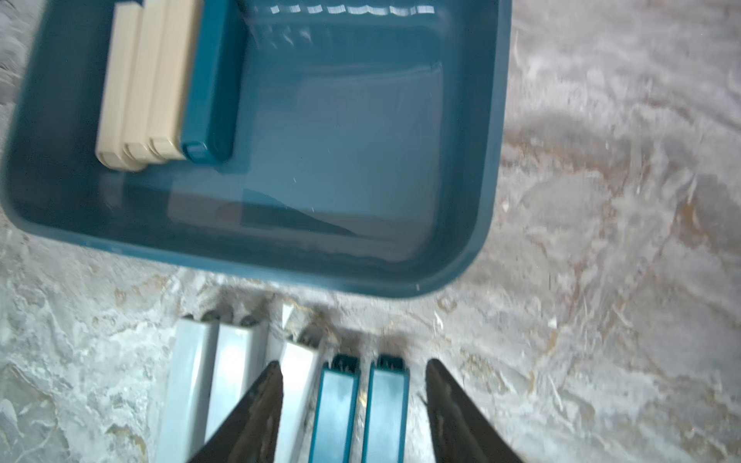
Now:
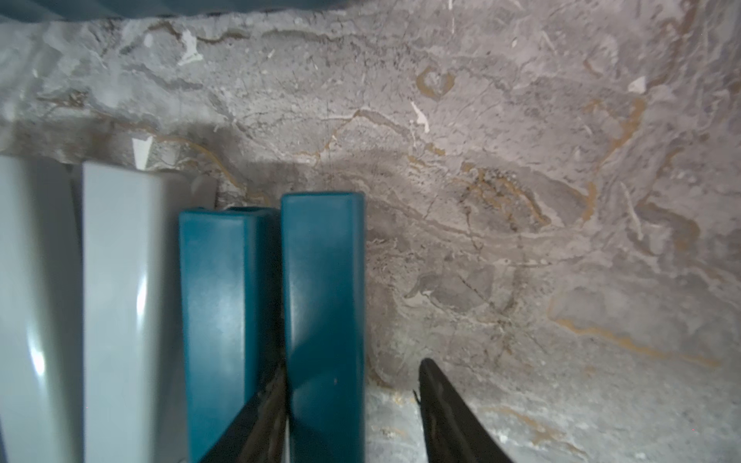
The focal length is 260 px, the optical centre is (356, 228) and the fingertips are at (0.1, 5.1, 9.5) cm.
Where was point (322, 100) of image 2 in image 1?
[387, 303]
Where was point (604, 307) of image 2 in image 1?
[543, 449]
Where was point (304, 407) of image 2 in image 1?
out of view
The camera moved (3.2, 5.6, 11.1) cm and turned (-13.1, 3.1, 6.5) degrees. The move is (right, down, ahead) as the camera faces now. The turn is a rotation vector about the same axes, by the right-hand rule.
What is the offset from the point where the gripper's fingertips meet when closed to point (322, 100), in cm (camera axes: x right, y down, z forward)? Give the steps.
In image 1: (387, 303)
Lens distortion: small, but non-square pixels can throw off triangulation
Depth ~ 11.0 cm
Right of the camera ~ -1.4 cm
Down from the camera ~ -5.1 cm
From the fingertips = (right, down, depth) - fingertips = (-1.4, -5.1, 11.0) - (0.1, 5.1, 9.5) = (-1.5, -10.2, 1.5) cm
Between the fingers? no
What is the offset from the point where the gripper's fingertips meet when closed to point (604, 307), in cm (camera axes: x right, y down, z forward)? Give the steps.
In image 1: (543, 449)
Lens distortion: small
Without the rotation = (543, 449) rotated by (13.1, -3.1, -6.5) degrees = (516, 340)
Disparity in x = 516 - 604 = -88 px
Pixels from centre = 516 - 356 = 160 px
Depth = (focal length * move right - pixels from centre * move ahead) / disparity = (260 * 3.2 - 160 * 11.1) / (-88) = (832 - 1776) / (-88) = -944 / (-88) = 10.7 cm
Right of the camera ~ 10.3 cm
Down from the camera ~ 3.1 cm
From the fingertips = (right, down, depth) - fingertips = (10.3, 3.1, 10.7) - (0.1, 5.1, 9.5) = (10.2, -2.0, 1.2) cm
Between the fingers? no
